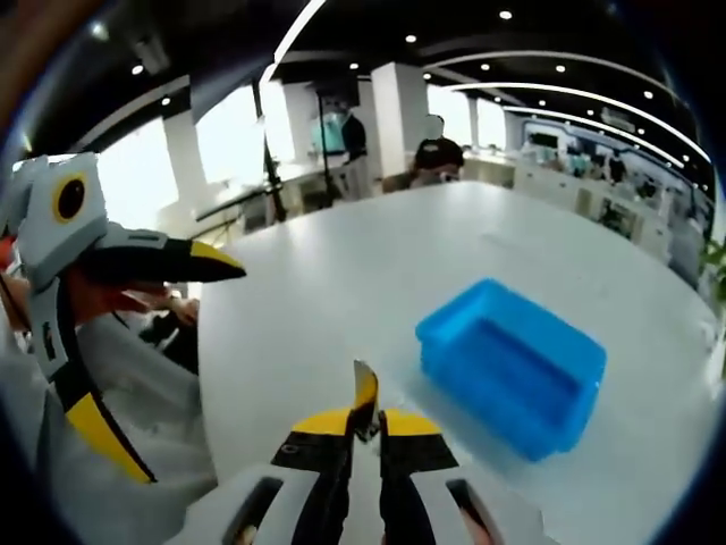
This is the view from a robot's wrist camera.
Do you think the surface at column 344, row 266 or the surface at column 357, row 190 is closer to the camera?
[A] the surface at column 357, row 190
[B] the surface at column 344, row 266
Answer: B
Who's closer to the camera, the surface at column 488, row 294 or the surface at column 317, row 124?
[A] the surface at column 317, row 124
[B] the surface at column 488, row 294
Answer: B
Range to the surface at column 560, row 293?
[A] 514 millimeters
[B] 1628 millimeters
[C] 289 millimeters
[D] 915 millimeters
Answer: C
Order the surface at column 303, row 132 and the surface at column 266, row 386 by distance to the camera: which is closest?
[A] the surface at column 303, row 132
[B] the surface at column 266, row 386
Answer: B
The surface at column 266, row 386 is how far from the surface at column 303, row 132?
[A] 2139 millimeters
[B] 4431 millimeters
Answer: B
